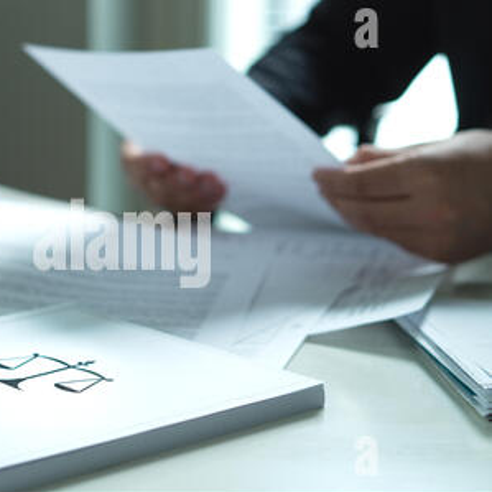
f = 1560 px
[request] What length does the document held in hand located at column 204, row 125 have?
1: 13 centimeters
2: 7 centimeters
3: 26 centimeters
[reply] 3
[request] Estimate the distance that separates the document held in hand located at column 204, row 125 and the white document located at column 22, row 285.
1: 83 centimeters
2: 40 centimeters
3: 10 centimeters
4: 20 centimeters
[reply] 4
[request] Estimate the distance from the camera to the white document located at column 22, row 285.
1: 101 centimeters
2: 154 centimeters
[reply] 1
